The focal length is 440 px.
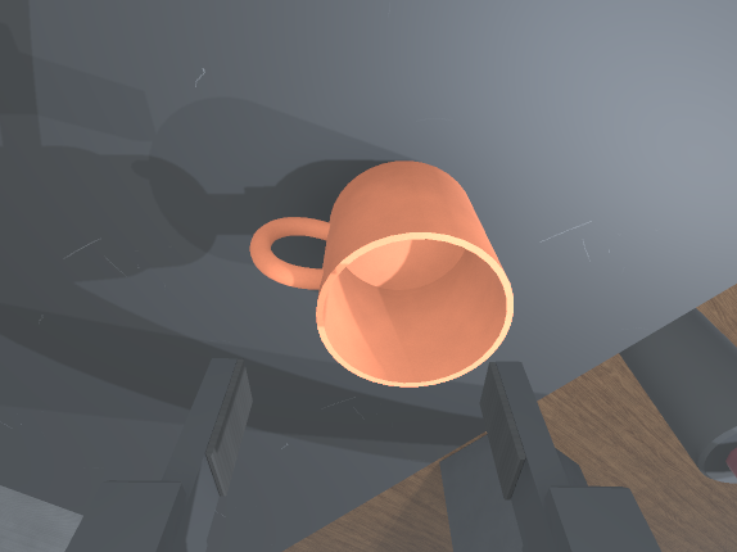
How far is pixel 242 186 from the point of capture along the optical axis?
0.249 meters

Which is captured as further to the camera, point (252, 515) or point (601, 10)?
point (252, 515)

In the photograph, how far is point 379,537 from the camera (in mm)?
1843

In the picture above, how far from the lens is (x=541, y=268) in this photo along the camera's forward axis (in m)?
0.281

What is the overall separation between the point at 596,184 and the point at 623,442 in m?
1.573

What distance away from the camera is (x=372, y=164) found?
0.242 metres

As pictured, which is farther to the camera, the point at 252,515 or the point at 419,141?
the point at 252,515

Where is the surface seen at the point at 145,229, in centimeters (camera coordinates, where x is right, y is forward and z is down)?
(-13.5, 26.3, -2.8)

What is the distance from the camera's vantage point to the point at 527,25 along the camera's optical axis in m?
0.206

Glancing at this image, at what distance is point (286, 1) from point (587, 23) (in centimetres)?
14.0

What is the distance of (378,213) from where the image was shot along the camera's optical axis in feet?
0.631

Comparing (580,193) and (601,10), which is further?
(580,193)

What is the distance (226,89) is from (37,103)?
0.098 metres

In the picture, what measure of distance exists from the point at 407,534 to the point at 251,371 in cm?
183.1

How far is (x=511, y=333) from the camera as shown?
31.1cm

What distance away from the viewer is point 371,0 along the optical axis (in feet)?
0.655

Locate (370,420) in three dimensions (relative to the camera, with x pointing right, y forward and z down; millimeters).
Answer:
(1, 363, 121)

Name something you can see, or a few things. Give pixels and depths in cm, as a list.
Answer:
- mug (403, 285): 28.3 cm
